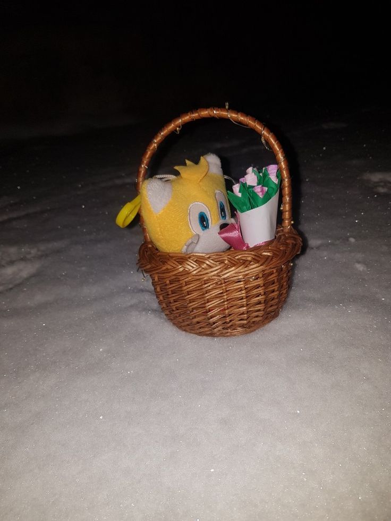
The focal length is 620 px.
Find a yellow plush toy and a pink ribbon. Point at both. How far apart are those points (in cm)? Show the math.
Yellow plush toy: pixel (184, 207), depth ~ 60.4 cm
Pink ribbon: pixel (235, 236), depth ~ 61.7 cm
Difference in the image plane ~ 5.7 cm
Depth difference = 61.7 - 60.4 = 1.3 cm
Straight-line distance = sqrt(difference in the image plane**2 + depth difference**2) = sqrt(5.7**2 + 1.3**2) = 5.8 cm
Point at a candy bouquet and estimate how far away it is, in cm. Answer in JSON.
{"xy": [254, 208], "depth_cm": 60.7}
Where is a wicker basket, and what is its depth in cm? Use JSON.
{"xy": [228, 272], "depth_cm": 57.5}
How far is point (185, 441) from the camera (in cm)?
56.5
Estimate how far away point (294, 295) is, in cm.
70.7
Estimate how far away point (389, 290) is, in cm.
69.8
